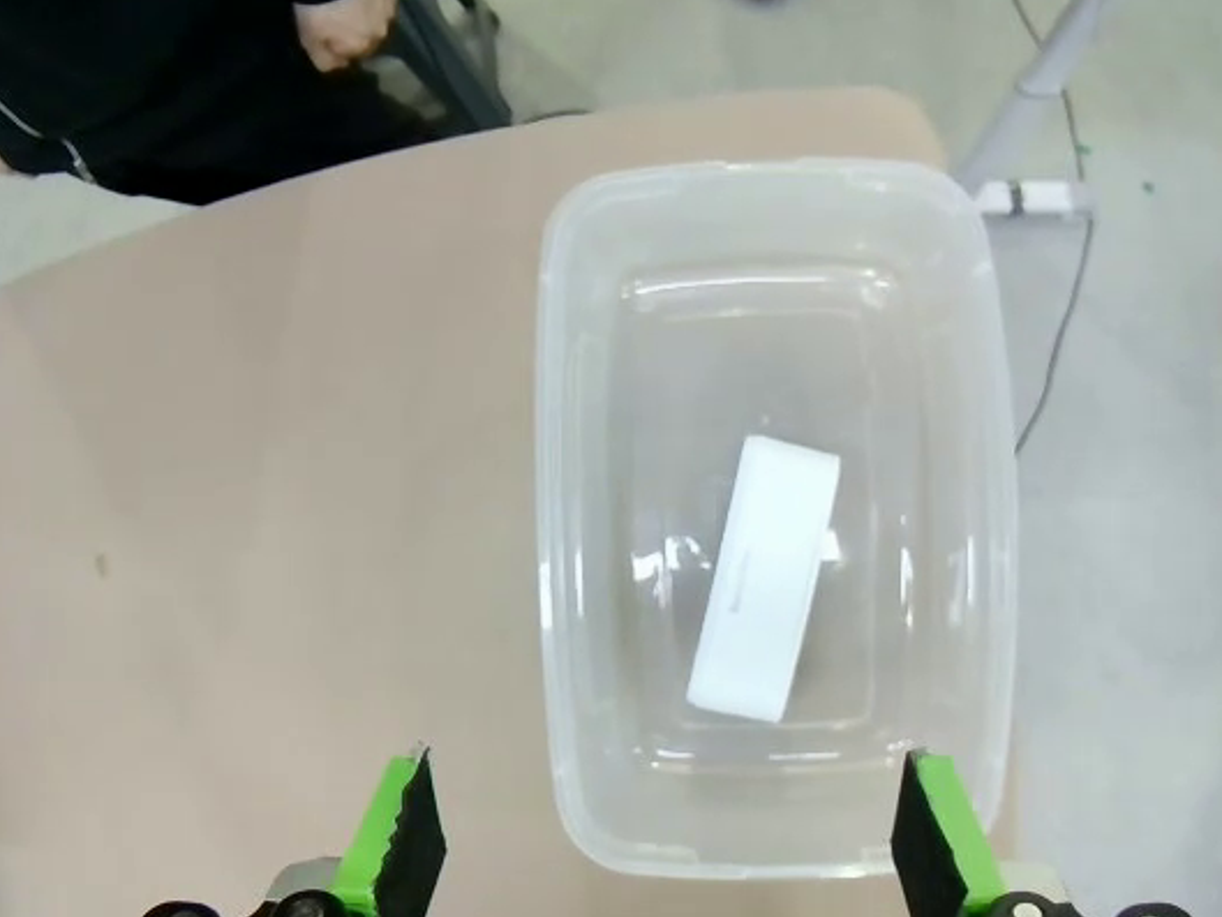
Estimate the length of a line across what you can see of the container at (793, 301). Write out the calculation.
Real size ≈ 21.3 cm
Opposite edges: (539, 518), (1015, 518)
Apparent size = 1015 - 539 = 476 px
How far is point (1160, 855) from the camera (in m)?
1.26
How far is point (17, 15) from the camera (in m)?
0.37
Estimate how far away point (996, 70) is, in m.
1.28
